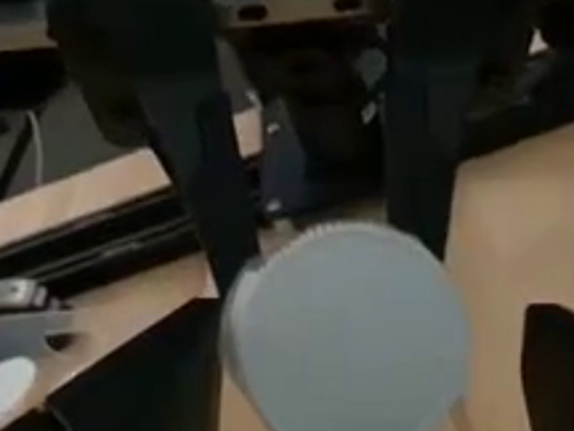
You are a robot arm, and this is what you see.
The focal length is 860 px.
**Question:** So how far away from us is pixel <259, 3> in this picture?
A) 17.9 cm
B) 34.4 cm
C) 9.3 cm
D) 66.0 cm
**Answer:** A)

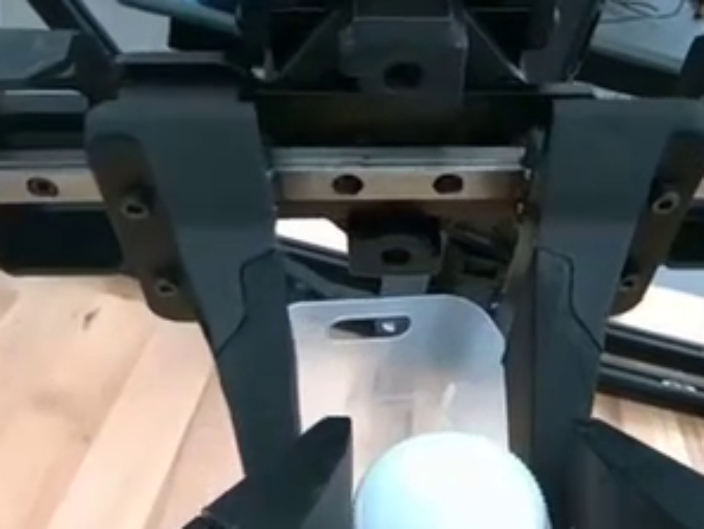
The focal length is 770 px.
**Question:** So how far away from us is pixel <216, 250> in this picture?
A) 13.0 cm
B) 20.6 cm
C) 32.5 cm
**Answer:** A)

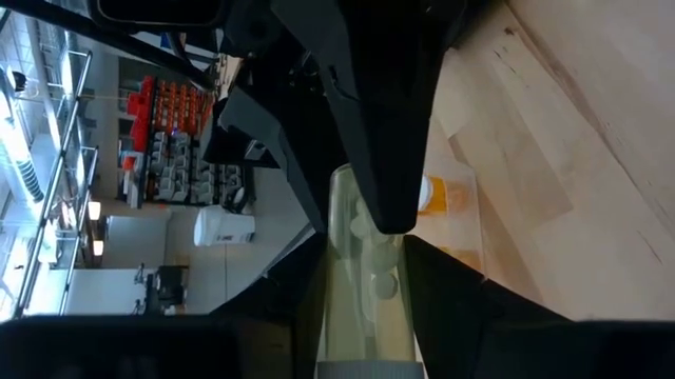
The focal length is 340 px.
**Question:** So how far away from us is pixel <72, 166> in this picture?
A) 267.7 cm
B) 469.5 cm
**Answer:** B)

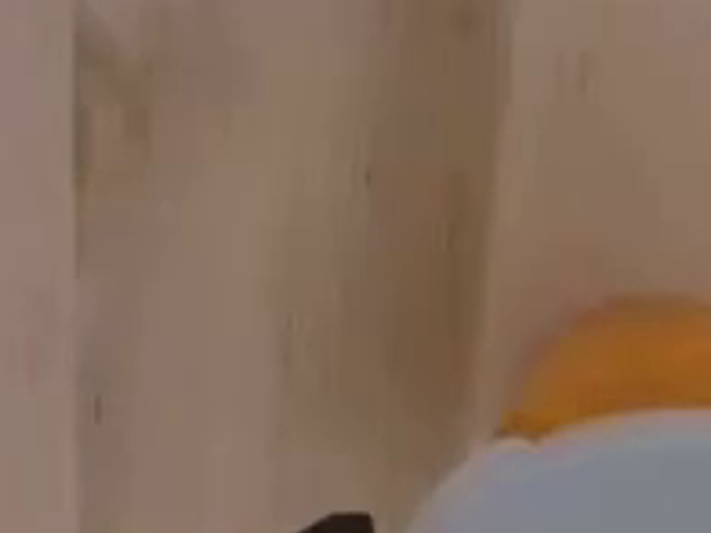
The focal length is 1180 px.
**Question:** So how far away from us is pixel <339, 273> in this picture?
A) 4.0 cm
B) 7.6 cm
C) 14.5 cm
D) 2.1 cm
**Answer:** C)

